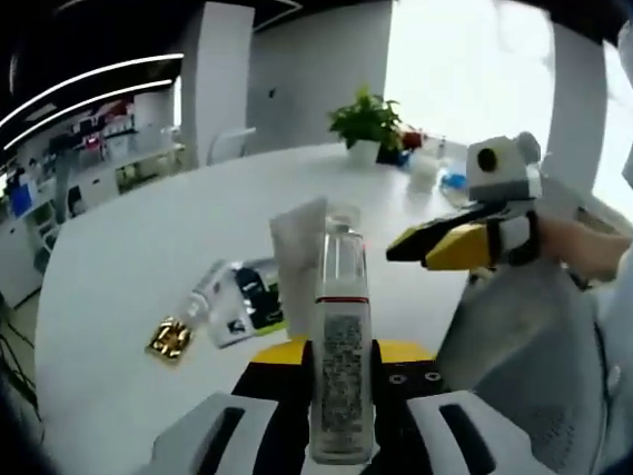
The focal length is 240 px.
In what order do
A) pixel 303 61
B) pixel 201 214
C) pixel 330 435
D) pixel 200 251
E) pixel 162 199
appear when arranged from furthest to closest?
pixel 303 61 → pixel 162 199 → pixel 201 214 → pixel 200 251 → pixel 330 435

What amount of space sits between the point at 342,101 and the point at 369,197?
2.179 meters

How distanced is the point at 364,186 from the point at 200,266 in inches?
23.33

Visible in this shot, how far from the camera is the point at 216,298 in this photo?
0.320 m

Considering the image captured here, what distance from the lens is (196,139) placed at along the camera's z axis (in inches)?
89.15

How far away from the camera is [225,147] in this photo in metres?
1.183

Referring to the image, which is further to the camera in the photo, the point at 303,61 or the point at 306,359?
the point at 303,61

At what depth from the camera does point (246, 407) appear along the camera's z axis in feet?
0.183

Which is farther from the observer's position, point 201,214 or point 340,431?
point 201,214

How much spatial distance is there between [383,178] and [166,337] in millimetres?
875

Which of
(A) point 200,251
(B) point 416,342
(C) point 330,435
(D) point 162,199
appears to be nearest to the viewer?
(C) point 330,435

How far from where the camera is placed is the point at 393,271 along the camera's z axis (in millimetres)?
391

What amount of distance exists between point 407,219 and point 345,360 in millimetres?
532

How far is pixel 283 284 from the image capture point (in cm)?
17.3

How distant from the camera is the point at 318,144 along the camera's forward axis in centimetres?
276.2

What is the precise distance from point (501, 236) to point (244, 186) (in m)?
0.765

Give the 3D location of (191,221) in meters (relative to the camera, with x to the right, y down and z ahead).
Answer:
(-0.316, -0.040, 0.537)

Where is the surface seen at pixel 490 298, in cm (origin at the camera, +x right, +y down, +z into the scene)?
(24.1, 8.6, 25.7)

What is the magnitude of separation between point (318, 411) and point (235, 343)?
215 millimetres

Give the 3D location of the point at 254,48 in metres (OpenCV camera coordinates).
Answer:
(-0.992, -2.820, 2.598)

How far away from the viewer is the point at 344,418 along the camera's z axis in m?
0.078

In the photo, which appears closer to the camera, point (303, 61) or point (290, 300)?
point (290, 300)

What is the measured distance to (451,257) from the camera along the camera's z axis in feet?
0.394
